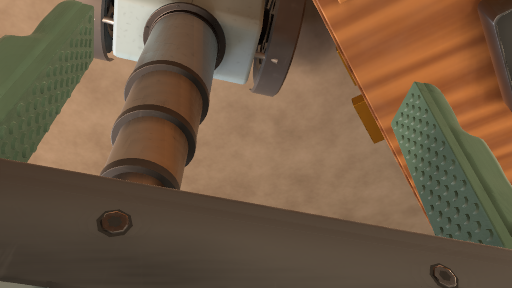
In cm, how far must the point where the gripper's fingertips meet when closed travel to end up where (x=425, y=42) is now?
38.3

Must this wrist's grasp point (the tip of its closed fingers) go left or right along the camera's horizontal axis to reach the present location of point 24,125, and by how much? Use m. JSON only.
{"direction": "left", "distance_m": 0.053}

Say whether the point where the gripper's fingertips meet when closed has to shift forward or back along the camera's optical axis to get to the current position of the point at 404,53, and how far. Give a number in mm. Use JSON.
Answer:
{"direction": "forward", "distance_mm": 331}

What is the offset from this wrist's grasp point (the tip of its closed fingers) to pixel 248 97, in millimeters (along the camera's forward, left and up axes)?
(1410, 28, 144)

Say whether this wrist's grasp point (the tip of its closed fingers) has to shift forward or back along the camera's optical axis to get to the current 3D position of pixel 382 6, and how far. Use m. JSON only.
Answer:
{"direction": "forward", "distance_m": 0.297}

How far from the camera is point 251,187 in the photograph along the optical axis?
1.852 metres

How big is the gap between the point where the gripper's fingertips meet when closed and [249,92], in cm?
140.6

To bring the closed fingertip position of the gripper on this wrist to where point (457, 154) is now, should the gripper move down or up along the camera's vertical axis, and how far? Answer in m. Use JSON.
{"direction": "down", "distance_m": 0.029}

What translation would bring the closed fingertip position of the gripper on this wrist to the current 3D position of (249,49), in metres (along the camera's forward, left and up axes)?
(0.886, 0.016, 0.203)

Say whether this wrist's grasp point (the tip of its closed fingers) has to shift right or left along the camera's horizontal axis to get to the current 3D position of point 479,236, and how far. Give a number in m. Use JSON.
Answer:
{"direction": "right", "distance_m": 0.055}

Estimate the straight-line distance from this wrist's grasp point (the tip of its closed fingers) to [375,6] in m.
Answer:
0.343

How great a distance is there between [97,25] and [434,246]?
3.511 feet

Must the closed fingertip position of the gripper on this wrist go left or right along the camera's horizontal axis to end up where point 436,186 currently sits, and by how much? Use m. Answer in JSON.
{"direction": "right", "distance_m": 0.053}

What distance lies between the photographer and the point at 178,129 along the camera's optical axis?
698 millimetres

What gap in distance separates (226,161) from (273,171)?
20.3 cm

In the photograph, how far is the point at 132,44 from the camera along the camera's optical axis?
103.1 cm

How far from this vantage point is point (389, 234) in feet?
0.232

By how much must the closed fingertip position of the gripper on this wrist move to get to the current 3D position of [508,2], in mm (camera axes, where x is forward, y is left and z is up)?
(260, -243, 110)

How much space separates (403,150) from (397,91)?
0.387m

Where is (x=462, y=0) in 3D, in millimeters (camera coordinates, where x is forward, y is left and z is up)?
(443, -214, 149)
